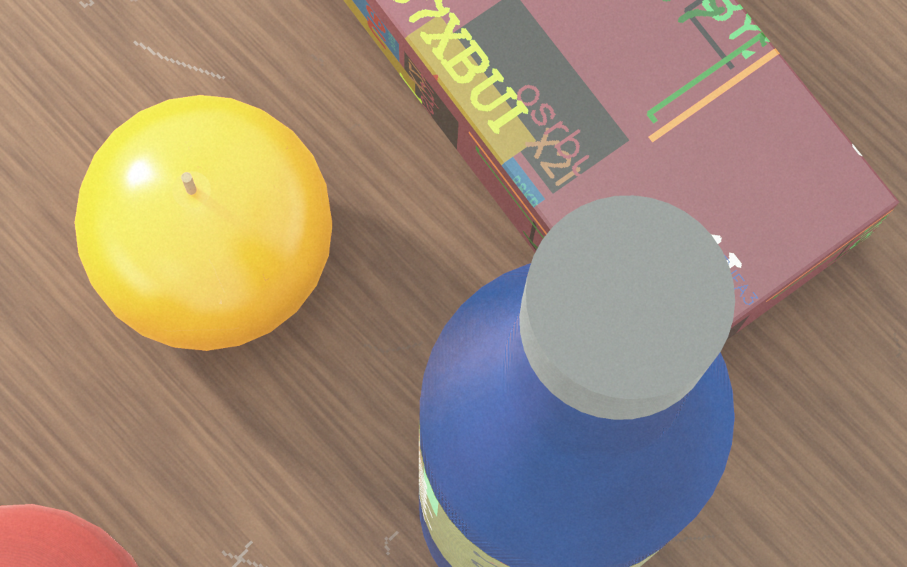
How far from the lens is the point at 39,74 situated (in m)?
0.523

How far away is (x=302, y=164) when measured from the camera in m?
0.471

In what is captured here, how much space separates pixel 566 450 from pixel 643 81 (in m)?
0.192

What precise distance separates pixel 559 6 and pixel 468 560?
0.156 m

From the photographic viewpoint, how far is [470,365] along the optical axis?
341mm

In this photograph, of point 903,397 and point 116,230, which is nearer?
point 116,230

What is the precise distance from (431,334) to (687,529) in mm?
84

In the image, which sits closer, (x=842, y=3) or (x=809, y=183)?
(x=809, y=183)

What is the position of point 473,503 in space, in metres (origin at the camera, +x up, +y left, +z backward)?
(-0.041, -0.004, -0.352)

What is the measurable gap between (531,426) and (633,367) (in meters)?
0.050

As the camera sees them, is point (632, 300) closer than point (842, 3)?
Yes

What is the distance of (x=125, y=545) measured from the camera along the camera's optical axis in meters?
0.493

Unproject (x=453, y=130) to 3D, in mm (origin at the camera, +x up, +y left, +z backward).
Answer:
(41, 0, -507)

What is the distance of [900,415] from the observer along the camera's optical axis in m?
0.505

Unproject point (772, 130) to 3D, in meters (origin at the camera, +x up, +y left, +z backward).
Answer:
(0.039, -0.081, -0.487)

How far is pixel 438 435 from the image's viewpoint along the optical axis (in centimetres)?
35.4

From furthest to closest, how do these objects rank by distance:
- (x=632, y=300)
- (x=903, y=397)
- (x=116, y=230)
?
1. (x=903, y=397)
2. (x=116, y=230)
3. (x=632, y=300)

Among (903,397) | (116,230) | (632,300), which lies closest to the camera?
(632,300)

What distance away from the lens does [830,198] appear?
48.3 centimetres

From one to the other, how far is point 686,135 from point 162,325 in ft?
0.460

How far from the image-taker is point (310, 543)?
49.4 cm

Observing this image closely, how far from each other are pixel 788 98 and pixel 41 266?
201 millimetres

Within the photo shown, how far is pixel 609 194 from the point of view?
482 millimetres
